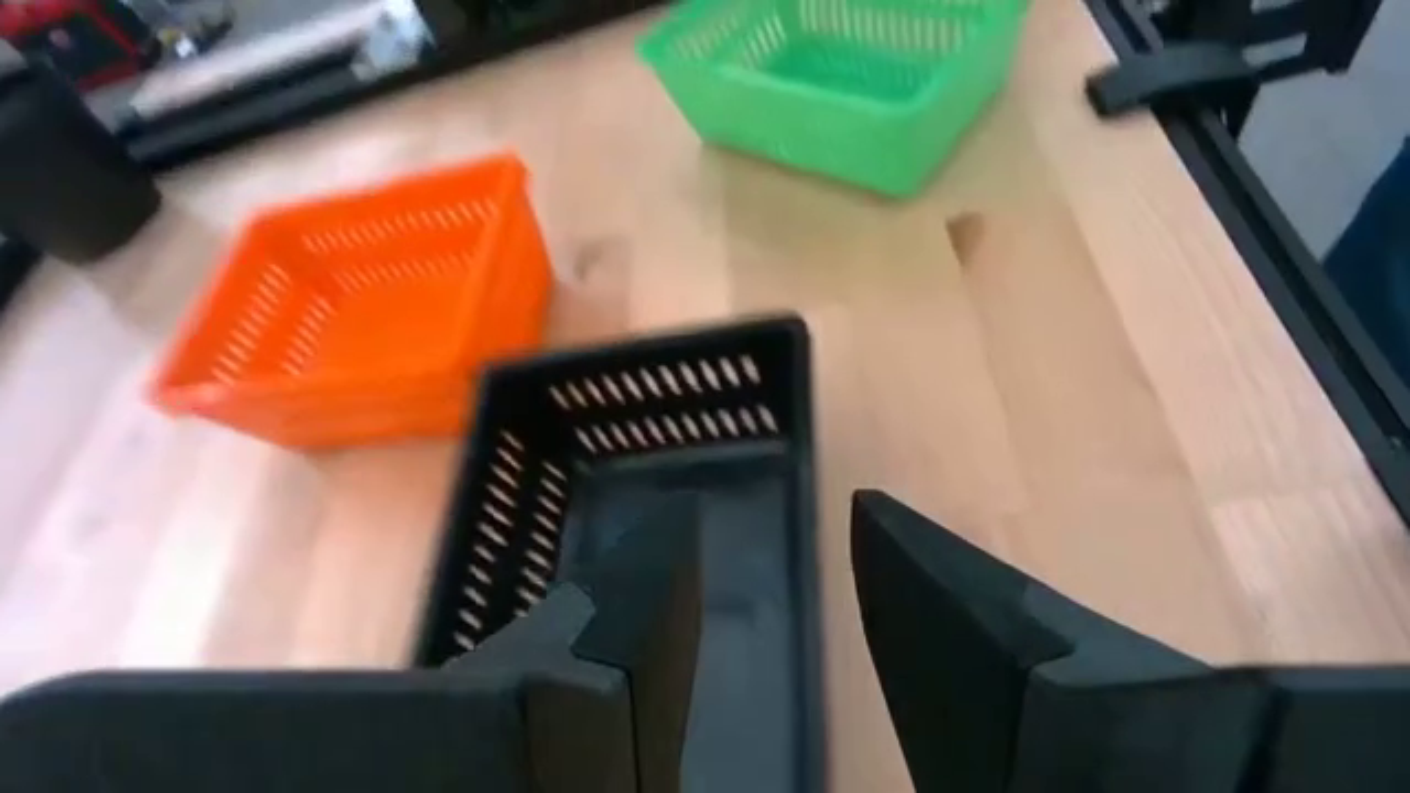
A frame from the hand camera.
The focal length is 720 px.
If the black basket near [633, 426] were picked up and set down at the orange basket near [380, 289], it would have traveled across the image to the left.
In image terms, the vertical direction the orange basket near [380, 289] must move to reach the black basket near [633, 426] is down.
toward the black basket near [633, 426], the camera-relative depth direction for the orange basket near [380, 289]: closer
